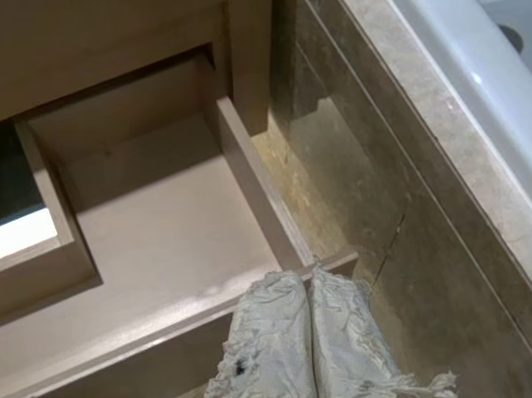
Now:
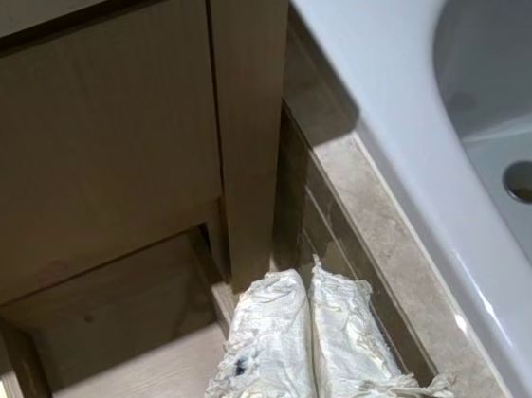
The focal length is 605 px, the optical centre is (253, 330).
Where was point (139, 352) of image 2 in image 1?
[154, 180]
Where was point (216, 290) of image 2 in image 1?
[221, 104]
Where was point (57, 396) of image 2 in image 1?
[81, 216]
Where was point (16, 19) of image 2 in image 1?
out of view
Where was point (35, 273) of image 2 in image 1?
[67, 69]
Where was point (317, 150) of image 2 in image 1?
out of view
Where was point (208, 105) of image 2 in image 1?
out of view
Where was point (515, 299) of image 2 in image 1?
[468, 26]
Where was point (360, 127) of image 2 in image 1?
out of view
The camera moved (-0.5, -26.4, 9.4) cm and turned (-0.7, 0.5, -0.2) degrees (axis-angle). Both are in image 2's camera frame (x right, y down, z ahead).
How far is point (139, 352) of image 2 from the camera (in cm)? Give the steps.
Match in image 1: (154, 180)
Lens distortion: small
With the camera's turn undone = (154, 180) rotated by (0.7, -0.5, 0.2) degrees = (149, 172)
Shift in y = 172 − 352 = -180 px
Pixels from centre = 172 − 330 = -158 px
Depth = (focal length × move down − pixels from centre × move ahead) / shift = (605 × (-26.4) − (-158) × 9.4) / (-180) = (-15972 − (-1485.2)) / (-180) = -14486.8 / (-180) = 80.5 cm
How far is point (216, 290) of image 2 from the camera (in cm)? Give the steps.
Match in image 1: (221, 104)
Lens distortion: small
With the camera's turn undone = (221, 104) rotated by (0.7, -0.5, 0.2) degrees = (216, 95)
Shift in y = 95 − 290 = -195 px
Pixels from centre = 95 − 330 = -235 px
Depth = (focal length × move down − pixels from centre × move ahead) / shift = (605 × (-26.4) − (-235) × 9.4) / (-195) = (-15972 − (-2209)) / (-195) = -13763 / (-195) = 70.6 cm
